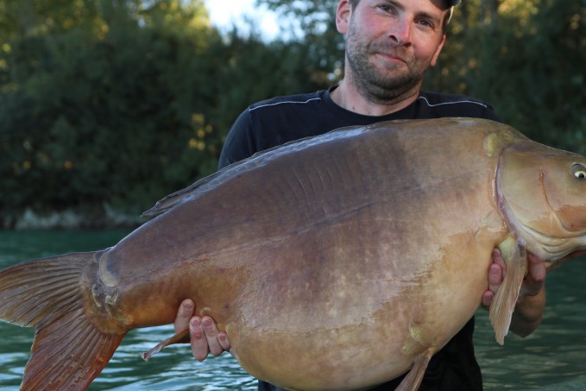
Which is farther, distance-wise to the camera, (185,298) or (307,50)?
(307,50)

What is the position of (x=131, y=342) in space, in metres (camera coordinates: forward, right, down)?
(7.05, -1.30, 1.18)

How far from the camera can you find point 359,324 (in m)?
2.60

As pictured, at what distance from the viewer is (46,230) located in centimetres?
2359

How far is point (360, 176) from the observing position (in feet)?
9.07

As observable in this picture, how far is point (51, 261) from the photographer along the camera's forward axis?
9.13ft

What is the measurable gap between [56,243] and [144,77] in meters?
8.91

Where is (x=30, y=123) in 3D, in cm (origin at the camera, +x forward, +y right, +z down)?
(2535, -758, -208)

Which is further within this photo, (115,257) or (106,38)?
(106,38)

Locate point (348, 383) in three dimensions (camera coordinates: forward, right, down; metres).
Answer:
(2.64, 0.17, 0.57)

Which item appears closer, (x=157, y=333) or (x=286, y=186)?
(x=286, y=186)

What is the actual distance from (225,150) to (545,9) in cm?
1630

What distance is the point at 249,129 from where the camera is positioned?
139 inches

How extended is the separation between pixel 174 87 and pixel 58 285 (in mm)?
22413

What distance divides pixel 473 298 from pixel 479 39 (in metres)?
17.5

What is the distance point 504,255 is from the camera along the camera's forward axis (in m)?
2.68

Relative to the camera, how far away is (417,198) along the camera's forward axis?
2684mm

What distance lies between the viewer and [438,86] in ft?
66.5

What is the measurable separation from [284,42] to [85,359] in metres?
20.8

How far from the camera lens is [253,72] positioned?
2314 cm

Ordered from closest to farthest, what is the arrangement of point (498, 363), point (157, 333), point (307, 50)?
1. point (498, 363)
2. point (157, 333)
3. point (307, 50)

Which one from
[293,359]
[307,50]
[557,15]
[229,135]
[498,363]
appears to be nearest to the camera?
[293,359]

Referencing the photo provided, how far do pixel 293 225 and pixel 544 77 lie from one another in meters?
16.8
